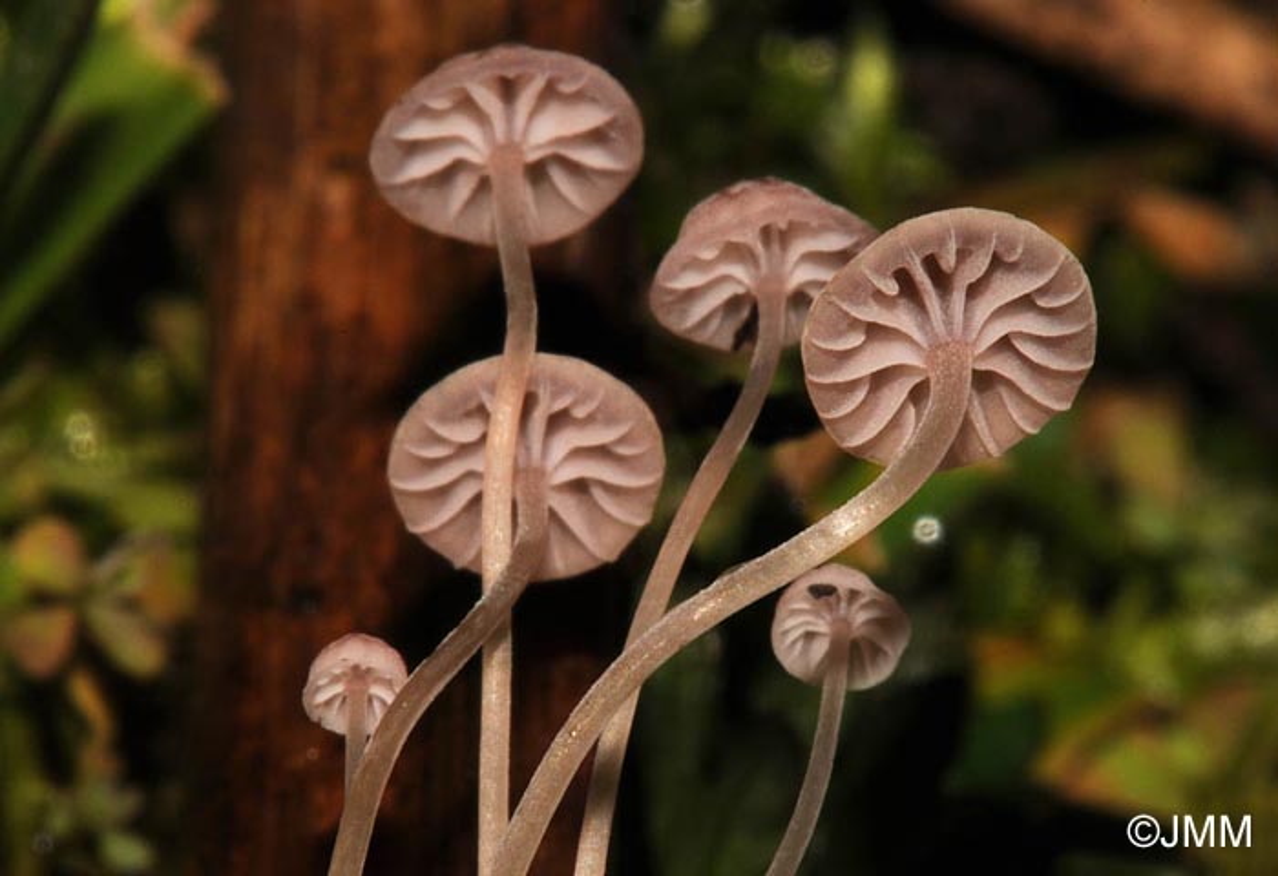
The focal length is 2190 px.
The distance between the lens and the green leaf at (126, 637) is 8.0cm.
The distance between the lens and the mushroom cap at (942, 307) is 6.1cm.
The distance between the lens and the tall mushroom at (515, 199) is 6.5cm.
